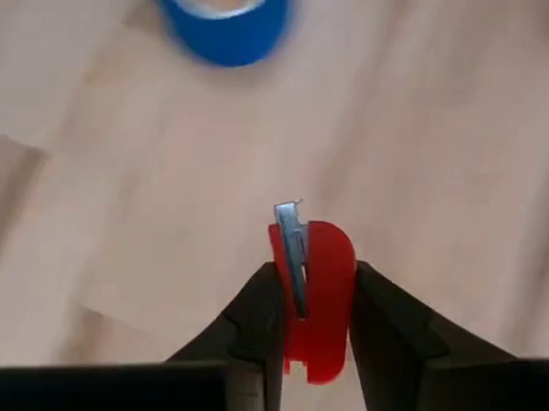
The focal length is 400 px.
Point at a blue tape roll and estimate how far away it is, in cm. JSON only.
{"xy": [232, 38], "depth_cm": 17.8}
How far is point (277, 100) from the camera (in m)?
0.190
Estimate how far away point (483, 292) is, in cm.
17.9
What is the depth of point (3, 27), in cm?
19.5
